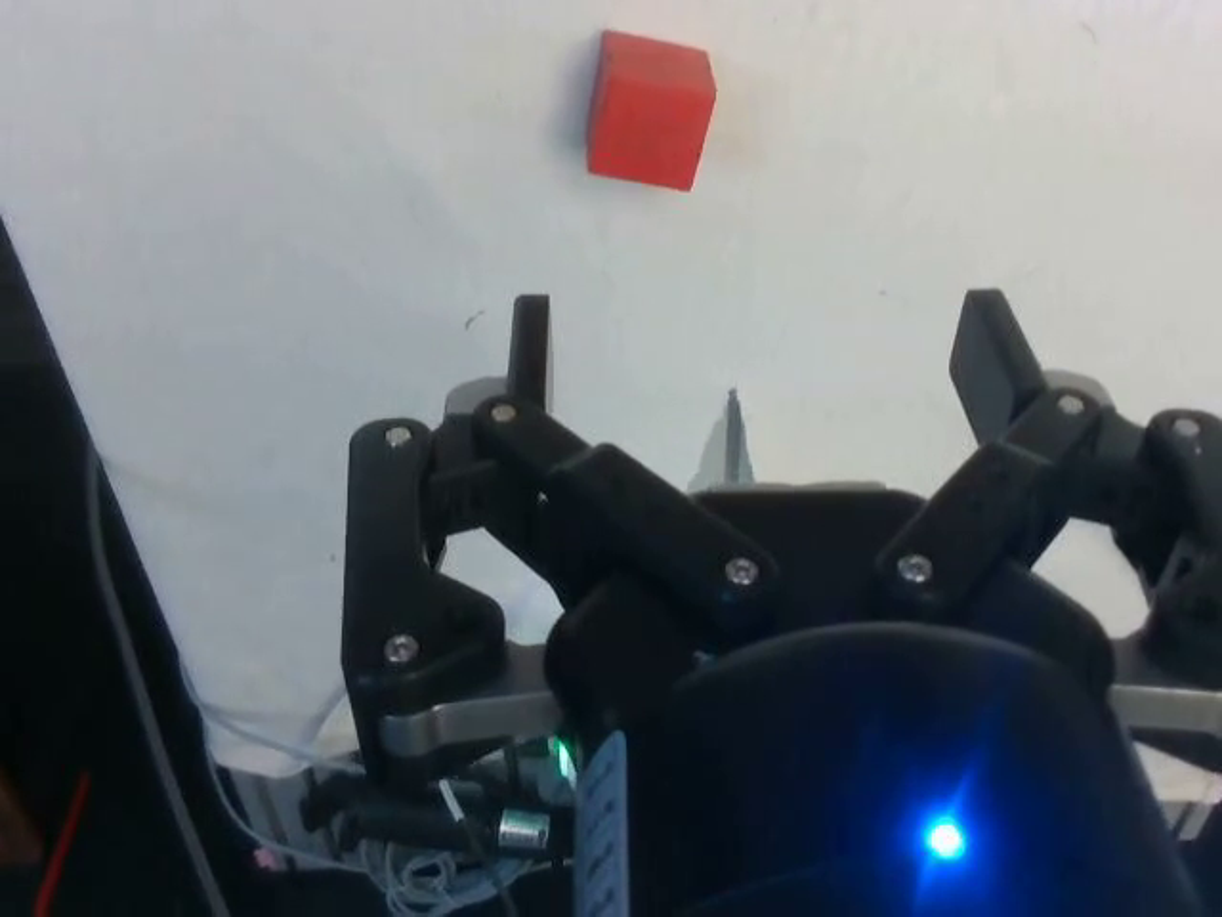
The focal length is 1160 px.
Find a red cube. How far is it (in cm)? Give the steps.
Location: (655, 90)
Endpoints: (638, 180), (663, 42)
Apparent span = √((663 - 638)² + (180 - 42)²) = 140 px
Physical span ≈ 6.3 cm
Distance from the camera = focal length × physical span / apparent span = 1160 × 6.3 / 140 = 52.2 cm
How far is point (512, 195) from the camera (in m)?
0.595
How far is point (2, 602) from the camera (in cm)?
119.0
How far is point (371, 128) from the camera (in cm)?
57.1
